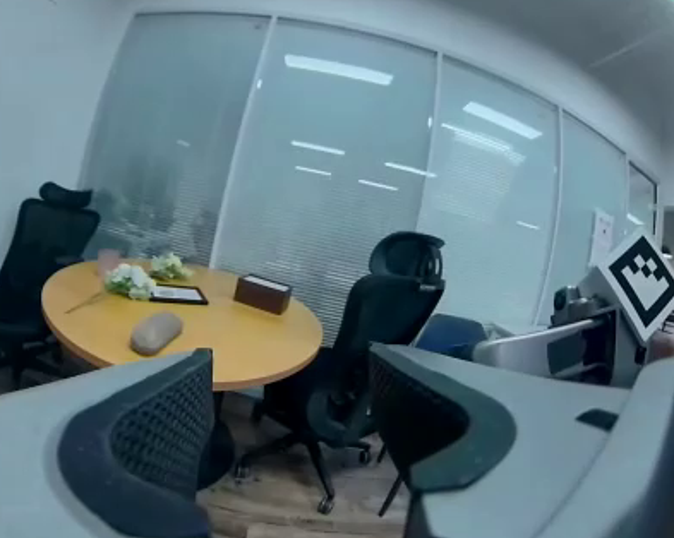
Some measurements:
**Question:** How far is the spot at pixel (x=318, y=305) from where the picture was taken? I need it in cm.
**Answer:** The spot at pixel (x=318, y=305) sits about 146.6 centimeters away.

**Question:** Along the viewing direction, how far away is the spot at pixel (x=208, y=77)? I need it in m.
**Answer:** It's about 1.154 meters away.

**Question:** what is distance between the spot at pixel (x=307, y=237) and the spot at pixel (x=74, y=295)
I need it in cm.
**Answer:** 108.7 centimeters or so.

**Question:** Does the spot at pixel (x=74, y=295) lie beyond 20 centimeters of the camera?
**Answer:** Yep

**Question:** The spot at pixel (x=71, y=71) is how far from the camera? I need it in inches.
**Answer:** The depth is 30.3 inches.

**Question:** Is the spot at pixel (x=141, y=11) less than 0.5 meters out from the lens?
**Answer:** Nope

